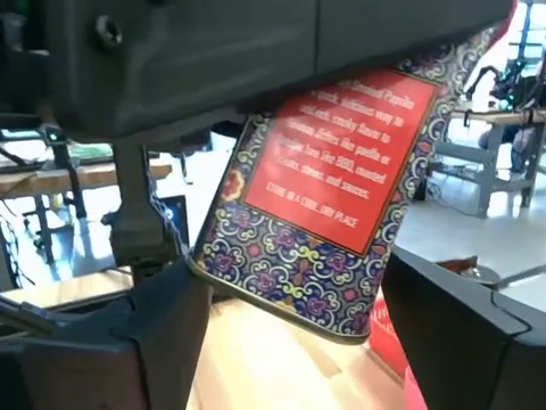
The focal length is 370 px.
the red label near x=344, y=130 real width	2.8 cm
